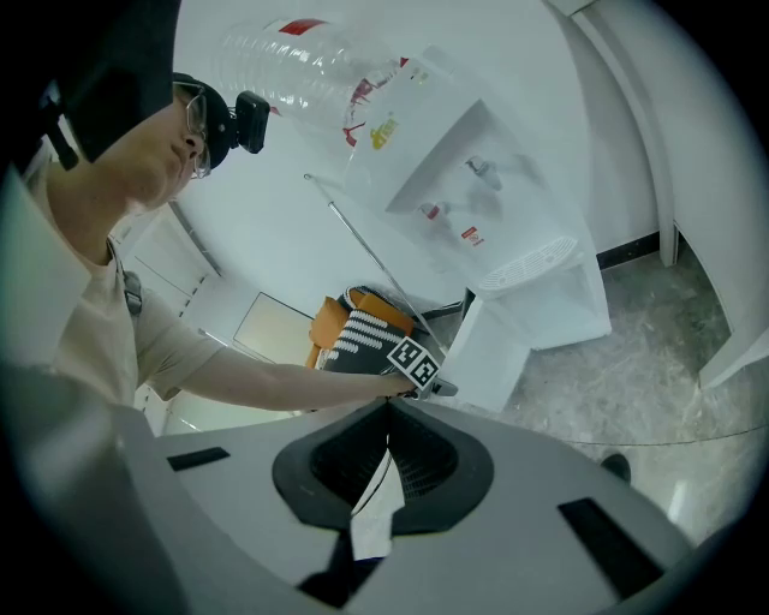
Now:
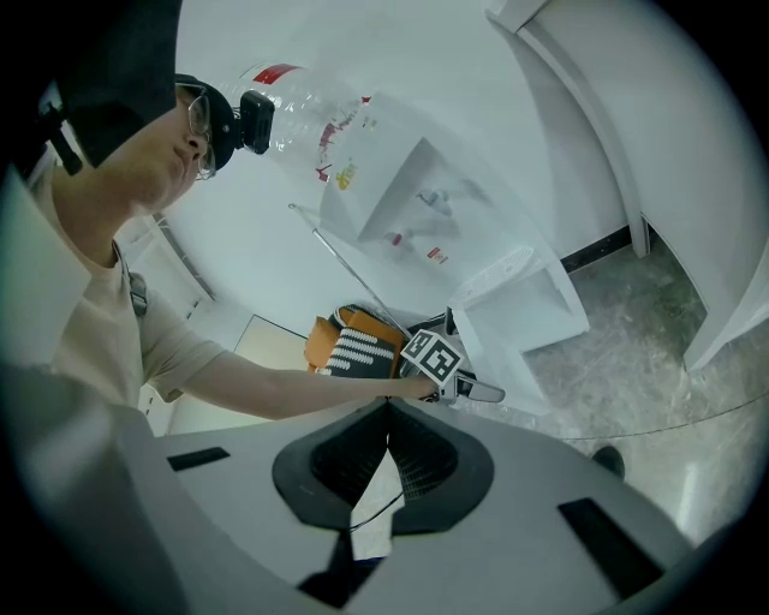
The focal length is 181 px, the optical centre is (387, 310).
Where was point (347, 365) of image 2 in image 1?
[355, 349]
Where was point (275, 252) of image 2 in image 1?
[287, 227]
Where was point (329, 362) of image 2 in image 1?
[336, 344]
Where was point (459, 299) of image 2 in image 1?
[488, 287]
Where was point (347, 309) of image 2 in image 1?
[358, 290]
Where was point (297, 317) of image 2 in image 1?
[305, 296]
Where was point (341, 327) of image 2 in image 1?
[351, 309]
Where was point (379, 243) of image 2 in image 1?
[410, 215]
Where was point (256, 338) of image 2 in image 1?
[262, 315]
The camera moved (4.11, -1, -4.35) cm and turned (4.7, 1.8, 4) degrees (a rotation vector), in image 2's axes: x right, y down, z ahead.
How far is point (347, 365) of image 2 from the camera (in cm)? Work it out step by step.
Match in image 1: (355, 349)
Lens distortion: small
Without the rotation = (355, 349) rotated by (-4.7, -1.8, -4) degrees = (352, 368)
Shift in x = 352 − 347 = 5 px, too small to triangulate
Depth by eye ≈ 100.3 cm
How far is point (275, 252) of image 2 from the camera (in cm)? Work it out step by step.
Match in image 1: (287, 227)
Lens distortion: too large to triangulate
Depth by eye ≈ 103.8 cm
